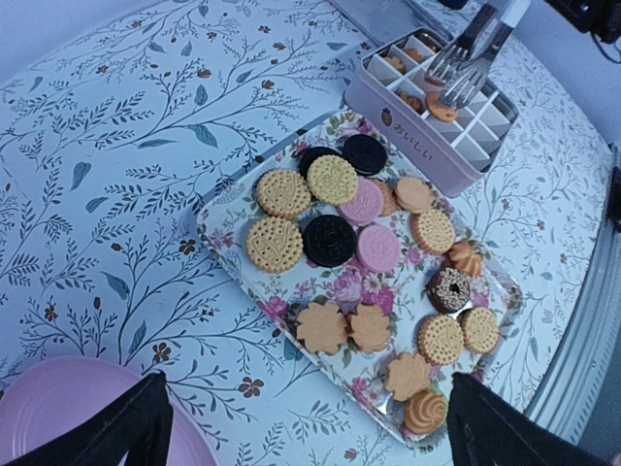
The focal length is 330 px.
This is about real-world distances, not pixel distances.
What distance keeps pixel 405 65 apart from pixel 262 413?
39.4 cm

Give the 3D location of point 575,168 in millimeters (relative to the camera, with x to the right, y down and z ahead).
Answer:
(492, -110, 462)

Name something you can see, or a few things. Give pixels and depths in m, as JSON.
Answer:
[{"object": "floral tray", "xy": [342, 287], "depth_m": 0.280}]

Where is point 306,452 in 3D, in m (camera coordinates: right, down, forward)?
(-0.001, 0.182, 0.227)

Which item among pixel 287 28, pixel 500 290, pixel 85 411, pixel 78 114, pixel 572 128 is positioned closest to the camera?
pixel 85 411

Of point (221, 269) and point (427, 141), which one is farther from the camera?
point (427, 141)

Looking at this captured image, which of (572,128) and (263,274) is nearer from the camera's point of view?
(263,274)

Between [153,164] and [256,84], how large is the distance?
0.476ft

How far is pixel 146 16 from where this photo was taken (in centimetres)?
34.9

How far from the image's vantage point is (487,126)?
0.358 meters

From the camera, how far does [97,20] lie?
1.075 feet

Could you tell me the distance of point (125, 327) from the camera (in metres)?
0.230

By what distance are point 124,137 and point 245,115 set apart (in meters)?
0.126

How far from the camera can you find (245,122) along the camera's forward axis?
1.051 feet

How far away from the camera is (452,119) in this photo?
317 mm

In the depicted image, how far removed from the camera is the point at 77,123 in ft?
0.908

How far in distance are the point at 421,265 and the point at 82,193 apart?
32.8cm

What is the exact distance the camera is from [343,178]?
0.297 metres
